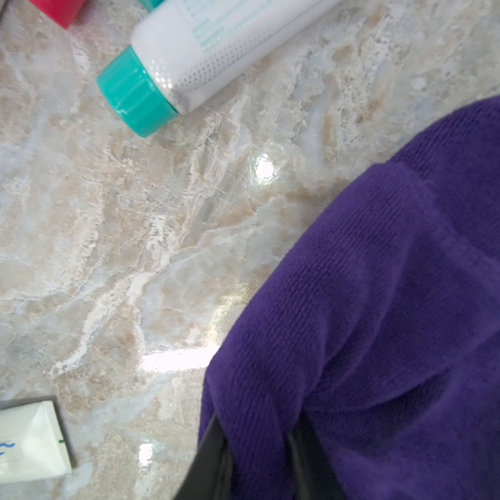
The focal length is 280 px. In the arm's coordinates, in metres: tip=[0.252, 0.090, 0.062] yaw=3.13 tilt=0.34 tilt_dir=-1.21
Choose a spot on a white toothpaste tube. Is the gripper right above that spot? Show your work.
White toothpaste tube: at (2, 446)
Going straight down, the gripper lands at: (269, 410)
Gap right in the picture ≈ -0.184 m
Gap up in the picture ≈ -0.084 m
Picture right, in the arm's axes = (cos(yaw), sin(yaw)) = (cos(3.13), sin(3.13)) = (-1.000, 0.012)
Picture up, in the arm's axes = (-sin(yaw), cos(yaw)) = (-0.012, -1.000)
Move = gap right × picture right + gap up × picture up = -0.184 × (-1.000, 0.012) + (-0.084) × (-0.012, -1.000) = (0.185, 0.082) m
New position = tip + move = (0.252, 0.090) + (0.185, 0.082) = (0.437, 0.172) m
Distance to move = √(0.185² + 0.082²) = 0.202 m
Lined up (within 0.02 m)? 0.202 ≥ 0.02, so no
